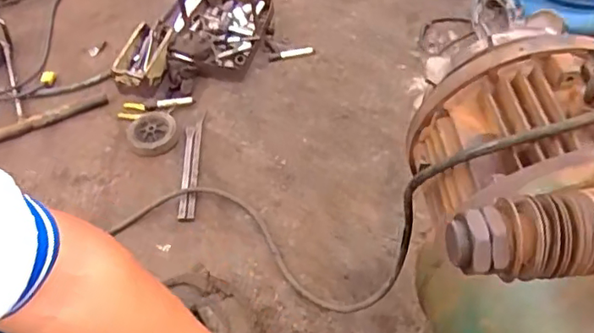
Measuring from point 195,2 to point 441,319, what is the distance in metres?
1.36

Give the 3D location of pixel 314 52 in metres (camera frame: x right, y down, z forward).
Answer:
(0.048, -0.318, 1.570)

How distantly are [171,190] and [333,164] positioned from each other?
37.9 centimetres

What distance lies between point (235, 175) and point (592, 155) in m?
0.88

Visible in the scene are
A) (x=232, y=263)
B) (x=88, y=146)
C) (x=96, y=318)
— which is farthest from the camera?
(x=88, y=146)

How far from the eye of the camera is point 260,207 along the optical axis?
1.26 meters

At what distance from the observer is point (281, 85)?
59.36 inches

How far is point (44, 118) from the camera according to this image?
147.2 cm

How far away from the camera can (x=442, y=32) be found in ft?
5.15

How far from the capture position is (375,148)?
134.9 cm

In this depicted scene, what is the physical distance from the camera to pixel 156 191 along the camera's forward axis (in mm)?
1282

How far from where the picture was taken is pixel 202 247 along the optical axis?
1222mm

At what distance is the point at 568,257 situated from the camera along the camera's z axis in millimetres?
412

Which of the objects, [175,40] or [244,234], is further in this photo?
[175,40]

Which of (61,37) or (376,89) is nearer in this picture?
(376,89)

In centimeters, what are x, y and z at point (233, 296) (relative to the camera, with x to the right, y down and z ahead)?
(-12.1, 24.6, 106.2)

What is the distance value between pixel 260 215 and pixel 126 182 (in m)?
0.33

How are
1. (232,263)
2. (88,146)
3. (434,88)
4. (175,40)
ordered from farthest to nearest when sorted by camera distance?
(175,40)
(88,146)
(232,263)
(434,88)

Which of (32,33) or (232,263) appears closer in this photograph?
(232,263)

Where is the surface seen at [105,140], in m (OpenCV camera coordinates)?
(-0.483, -0.065, 1.414)

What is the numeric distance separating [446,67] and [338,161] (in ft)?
1.89

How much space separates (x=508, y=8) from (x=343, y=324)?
808mm

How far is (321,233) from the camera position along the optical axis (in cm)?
121.2
